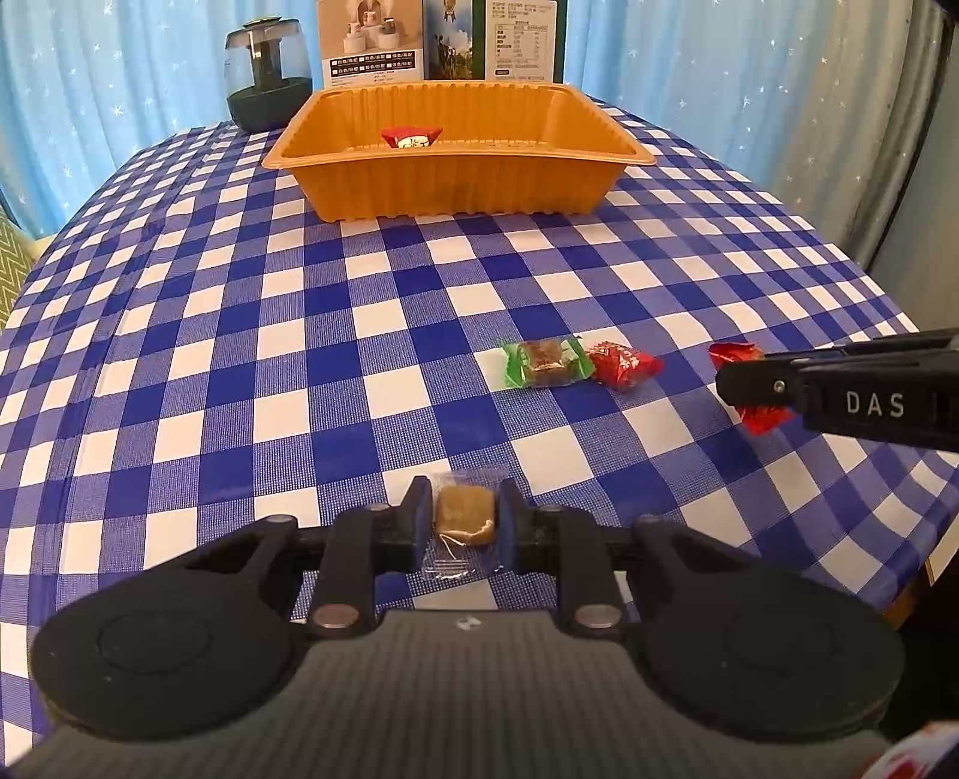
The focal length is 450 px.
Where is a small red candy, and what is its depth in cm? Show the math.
Position in the image: (621, 366)
Opposite edges: (613, 388), (629, 347)
Size in the image = sqrt((629 - 613)^2 + (388 - 347)^2) = 44 px
Physical size ≈ 2.0 cm
Distance = focal length * physical size / size in the image = 450 * 2.0 / 44 = 20.5 cm
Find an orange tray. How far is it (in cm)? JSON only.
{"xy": [540, 169], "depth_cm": 28.1}
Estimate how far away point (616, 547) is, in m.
0.09
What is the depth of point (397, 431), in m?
0.19
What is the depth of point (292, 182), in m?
0.36
